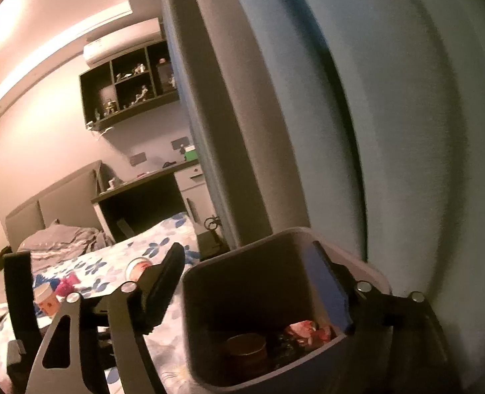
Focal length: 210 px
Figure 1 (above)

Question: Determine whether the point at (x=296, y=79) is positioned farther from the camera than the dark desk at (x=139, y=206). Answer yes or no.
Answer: No

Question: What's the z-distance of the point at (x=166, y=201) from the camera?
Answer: I'd say 1.600 m.

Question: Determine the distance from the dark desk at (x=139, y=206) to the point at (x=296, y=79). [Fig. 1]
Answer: Around 1.721 m.

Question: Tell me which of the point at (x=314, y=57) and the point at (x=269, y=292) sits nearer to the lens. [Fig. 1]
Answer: The point at (x=314, y=57), I think.

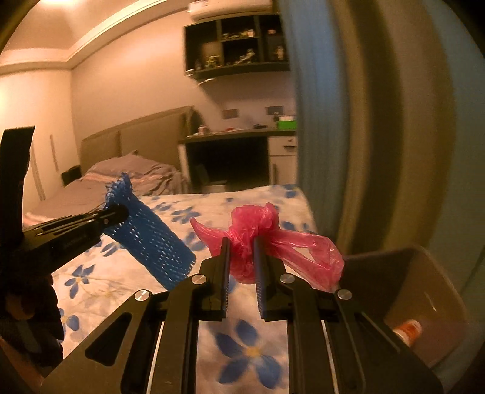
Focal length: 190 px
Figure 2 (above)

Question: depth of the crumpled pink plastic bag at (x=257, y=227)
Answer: Depth: 0.130 m.

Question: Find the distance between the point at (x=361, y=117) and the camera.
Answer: About 0.313 m.

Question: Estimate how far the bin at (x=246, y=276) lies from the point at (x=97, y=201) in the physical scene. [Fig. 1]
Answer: Roughly 1.464 m.

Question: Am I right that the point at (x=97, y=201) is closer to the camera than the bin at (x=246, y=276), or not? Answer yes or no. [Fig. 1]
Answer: No

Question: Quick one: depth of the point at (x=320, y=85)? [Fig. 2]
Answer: I'd say 0.586 m.

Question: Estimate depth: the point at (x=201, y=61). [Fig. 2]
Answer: Around 1.476 m.

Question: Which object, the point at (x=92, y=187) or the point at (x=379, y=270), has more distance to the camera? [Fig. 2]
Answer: The point at (x=92, y=187) is the farther one.

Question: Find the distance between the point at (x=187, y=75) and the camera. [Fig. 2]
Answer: Roughly 1.389 m.

